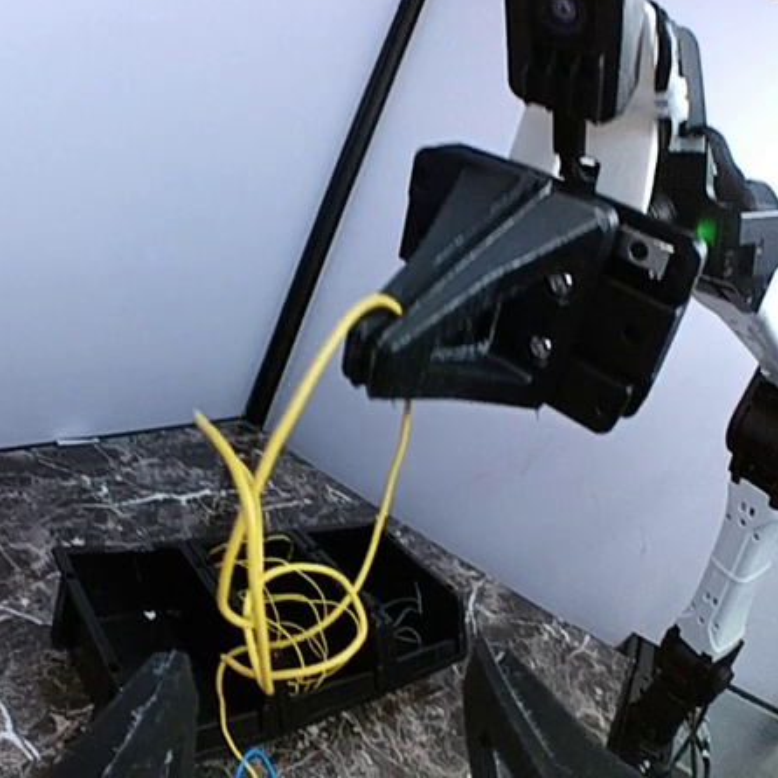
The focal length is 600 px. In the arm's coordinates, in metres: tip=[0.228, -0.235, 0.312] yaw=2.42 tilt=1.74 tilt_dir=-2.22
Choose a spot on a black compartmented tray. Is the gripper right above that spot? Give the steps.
Black compartmented tray: at (131, 604)
Where the gripper would land: below the picture
Error right in the picture ~ -0.077 m
Error up in the picture ~ 0.329 m
Picture right, in the arm's axes = (cos(yaw), sin(yaw)) = (cos(2.42), sin(2.42)) = (-0.751, 0.661)
Picture up, in the arm's axes = (-sin(yaw), cos(yaw)) = (-0.661, -0.751)
Move = error right * picture right + error up * picture up = -0.077 * (-0.751, 0.661) + 0.329 * (-0.661, -0.751) = (-0.160, -0.298) m
Goal = tip + move = (0.228, -0.235) + (-0.160, -0.298) = (0.068, -0.533) m
Distance to move = sqrt((-0.160)**2 + (-0.298)**2) = 0.338 m
Lined up (within 0.02 m)? 0.338 >= 0.02, so no
